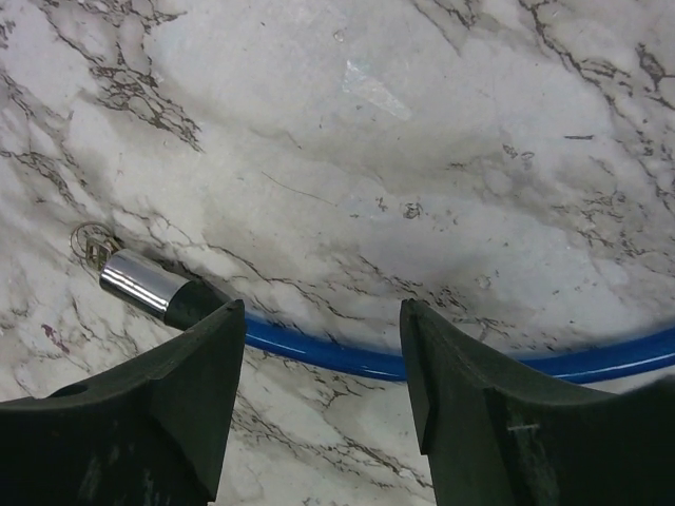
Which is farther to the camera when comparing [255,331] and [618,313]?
[255,331]

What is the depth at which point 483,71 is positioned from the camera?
150 millimetres

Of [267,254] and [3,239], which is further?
[3,239]

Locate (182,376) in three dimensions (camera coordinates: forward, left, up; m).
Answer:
(0.094, 0.036, -0.028)

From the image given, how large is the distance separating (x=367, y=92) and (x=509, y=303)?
0.104m

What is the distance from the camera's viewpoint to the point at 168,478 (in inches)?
3.37

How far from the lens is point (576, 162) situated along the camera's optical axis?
5.88 inches

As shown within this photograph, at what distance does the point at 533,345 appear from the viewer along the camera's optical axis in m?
0.172

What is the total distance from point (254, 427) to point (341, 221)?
13.1cm

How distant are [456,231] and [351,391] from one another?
9.5 cm

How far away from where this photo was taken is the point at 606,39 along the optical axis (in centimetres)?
13.7

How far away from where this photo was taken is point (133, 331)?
0.240m

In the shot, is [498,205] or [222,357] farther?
[498,205]

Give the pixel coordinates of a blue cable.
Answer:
[348,356]

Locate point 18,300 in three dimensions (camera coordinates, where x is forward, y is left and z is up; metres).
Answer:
(0.264, 0.208, -0.029)

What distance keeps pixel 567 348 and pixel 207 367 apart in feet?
0.465

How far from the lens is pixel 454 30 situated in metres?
0.150

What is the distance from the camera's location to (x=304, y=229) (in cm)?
18.9
